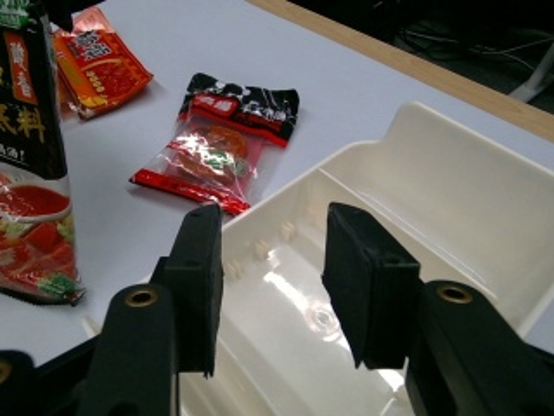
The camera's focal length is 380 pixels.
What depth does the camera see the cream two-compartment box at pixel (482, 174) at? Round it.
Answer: approx. 0.24 m
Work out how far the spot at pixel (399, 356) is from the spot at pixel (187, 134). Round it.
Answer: approx. 0.28 m
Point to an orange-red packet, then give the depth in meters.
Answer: (101, 66), 0.41 m
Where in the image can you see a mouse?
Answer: I can't tell, because I don't see any mouse.
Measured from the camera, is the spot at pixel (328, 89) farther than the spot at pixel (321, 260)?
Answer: yes
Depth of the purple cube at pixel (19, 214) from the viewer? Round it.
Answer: The camera can't see the purple cube from here.
